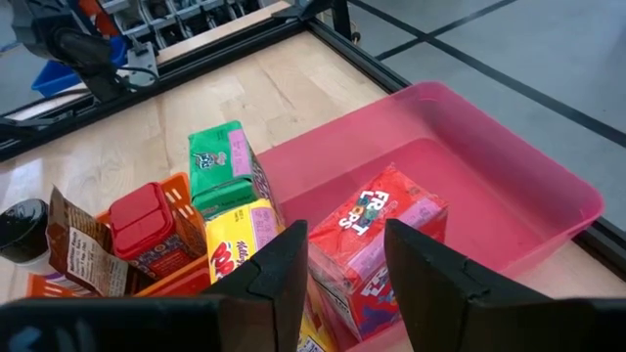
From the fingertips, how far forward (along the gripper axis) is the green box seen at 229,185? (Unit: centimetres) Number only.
8.9
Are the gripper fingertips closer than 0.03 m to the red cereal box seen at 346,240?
no
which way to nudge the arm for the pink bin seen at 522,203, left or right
right
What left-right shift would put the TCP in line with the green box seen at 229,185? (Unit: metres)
left by 0.065
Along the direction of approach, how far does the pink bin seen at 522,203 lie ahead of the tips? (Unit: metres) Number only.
0.147
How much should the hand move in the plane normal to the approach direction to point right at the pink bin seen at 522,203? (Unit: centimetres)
right by 16.6 / down by 5.9
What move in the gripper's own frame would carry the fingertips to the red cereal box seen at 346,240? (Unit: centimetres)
right by 0.5 / down by 2.6 / forward by 3.8
